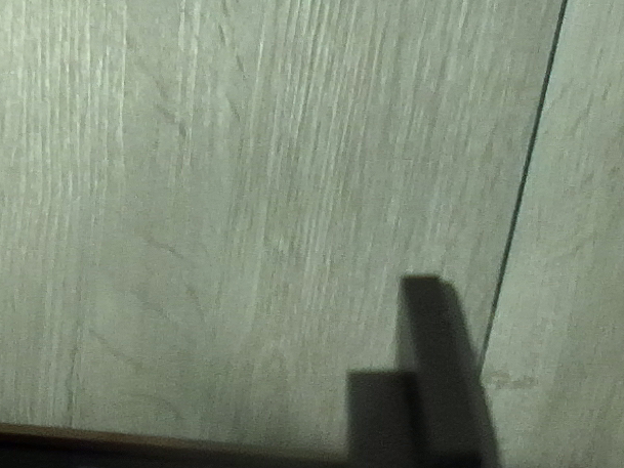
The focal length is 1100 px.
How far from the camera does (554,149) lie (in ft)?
1.450

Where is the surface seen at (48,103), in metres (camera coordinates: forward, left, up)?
(0.431, 0.102, 0.050)

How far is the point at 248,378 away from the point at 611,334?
0.159m

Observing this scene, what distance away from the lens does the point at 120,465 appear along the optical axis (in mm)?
484

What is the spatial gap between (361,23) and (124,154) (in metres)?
0.106

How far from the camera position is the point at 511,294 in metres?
0.468

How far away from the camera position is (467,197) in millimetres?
450

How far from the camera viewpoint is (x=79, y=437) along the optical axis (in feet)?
1.605

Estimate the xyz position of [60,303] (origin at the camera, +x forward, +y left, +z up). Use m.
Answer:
(0.465, 0.106, -0.030)

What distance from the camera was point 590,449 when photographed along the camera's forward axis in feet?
1.640

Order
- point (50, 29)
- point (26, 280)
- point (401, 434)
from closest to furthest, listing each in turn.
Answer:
point (401, 434)
point (50, 29)
point (26, 280)

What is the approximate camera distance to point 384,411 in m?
0.131

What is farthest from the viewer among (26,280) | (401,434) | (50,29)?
(26,280)

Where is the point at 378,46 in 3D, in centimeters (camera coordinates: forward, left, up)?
(42.5, -2.5, 7.1)

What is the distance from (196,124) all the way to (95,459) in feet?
0.521

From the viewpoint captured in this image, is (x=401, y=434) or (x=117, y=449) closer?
(x=401, y=434)

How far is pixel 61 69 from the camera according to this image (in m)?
0.426

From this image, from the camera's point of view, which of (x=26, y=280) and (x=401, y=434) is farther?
(x=26, y=280)

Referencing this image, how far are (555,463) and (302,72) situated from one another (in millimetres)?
217

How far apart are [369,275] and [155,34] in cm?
13.1

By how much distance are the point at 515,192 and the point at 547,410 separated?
0.107 meters

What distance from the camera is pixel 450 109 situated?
0.435 m
